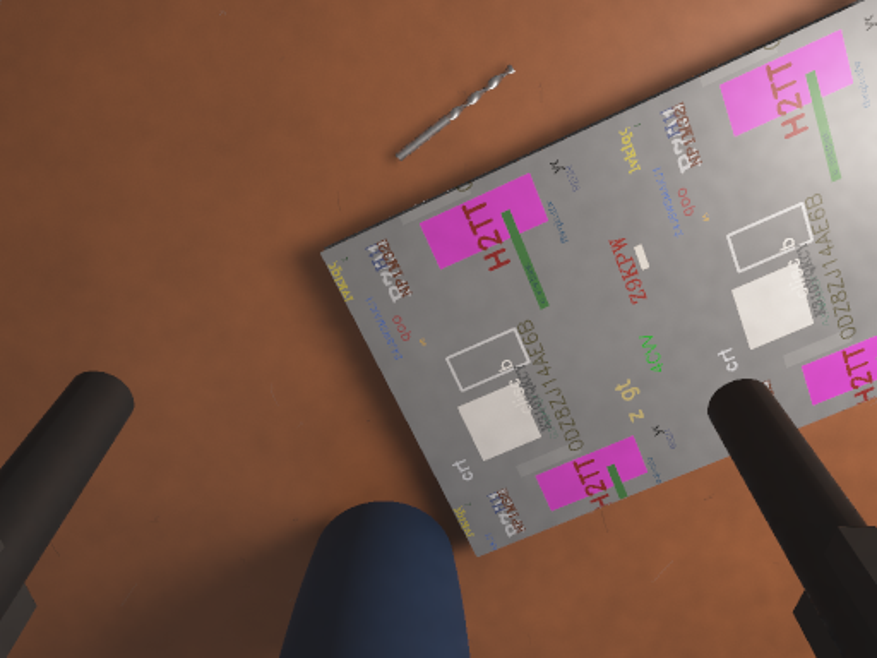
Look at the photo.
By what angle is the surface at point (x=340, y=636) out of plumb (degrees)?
0
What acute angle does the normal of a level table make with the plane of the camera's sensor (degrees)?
73
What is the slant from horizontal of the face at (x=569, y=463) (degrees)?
0
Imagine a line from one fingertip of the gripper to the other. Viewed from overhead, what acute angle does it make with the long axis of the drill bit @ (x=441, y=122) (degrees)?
38
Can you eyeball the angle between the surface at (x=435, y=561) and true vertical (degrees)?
3
